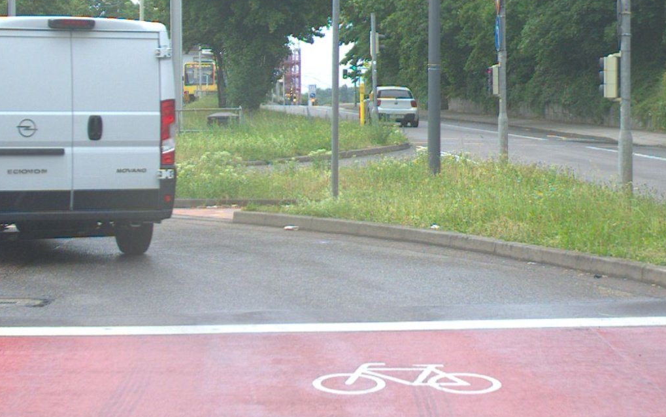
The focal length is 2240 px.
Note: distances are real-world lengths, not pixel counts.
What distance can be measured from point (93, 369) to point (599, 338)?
3378 mm

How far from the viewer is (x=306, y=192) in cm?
2871

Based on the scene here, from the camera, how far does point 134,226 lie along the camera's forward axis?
2102cm

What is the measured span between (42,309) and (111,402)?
16.2 feet

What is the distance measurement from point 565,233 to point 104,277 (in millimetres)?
4508

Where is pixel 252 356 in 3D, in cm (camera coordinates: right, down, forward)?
(-48, 87, 1339)

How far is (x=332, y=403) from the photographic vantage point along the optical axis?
1126cm

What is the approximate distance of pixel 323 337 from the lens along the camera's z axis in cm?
1419

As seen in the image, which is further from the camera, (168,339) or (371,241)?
(371,241)

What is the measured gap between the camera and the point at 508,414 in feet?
35.4

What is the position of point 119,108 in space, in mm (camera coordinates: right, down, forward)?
(-1901, -881, 19997)

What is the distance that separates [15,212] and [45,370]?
742cm

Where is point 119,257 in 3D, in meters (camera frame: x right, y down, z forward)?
(-1.99, 0.45, 20.88)

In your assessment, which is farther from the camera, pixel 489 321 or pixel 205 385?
pixel 489 321

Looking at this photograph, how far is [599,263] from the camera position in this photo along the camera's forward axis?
18876mm

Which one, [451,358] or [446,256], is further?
[446,256]

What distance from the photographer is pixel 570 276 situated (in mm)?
18209

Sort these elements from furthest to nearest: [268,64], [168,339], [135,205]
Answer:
1. [268,64]
2. [135,205]
3. [168,339]

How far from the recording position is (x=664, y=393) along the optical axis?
1157 centimetres

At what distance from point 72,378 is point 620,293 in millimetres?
5941

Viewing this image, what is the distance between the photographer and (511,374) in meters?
12.3

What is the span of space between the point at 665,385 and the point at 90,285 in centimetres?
716

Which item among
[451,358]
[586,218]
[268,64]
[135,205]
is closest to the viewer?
[451,358]
